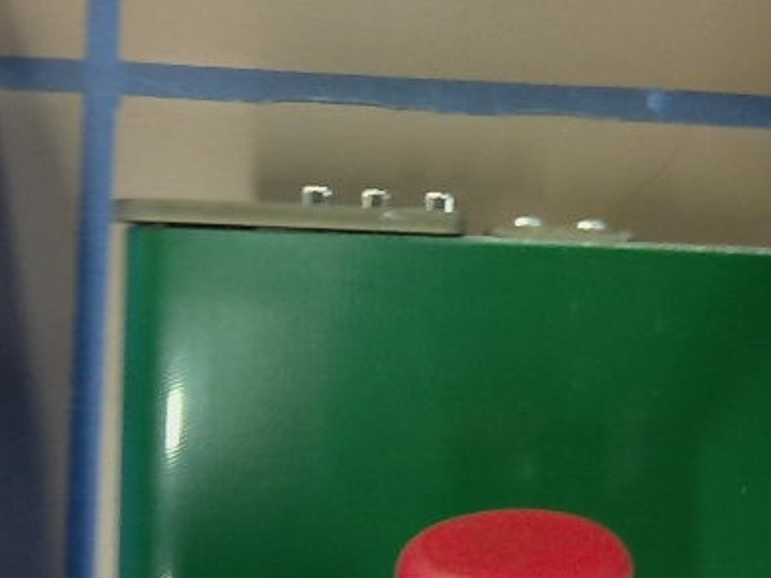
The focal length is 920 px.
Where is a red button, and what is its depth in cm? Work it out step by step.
Location: (502, 577)
Edge pixels: (396, 576), (630, 576)
Span in the image = 630 - 396 = 234 px
True span: about 3.7 cm
Depth = focal length * true span / span in the image = 920 * 3.7 / 234 = 14.5 cm
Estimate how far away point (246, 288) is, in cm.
20.9
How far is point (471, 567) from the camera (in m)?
0.144
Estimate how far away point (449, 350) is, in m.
0.211
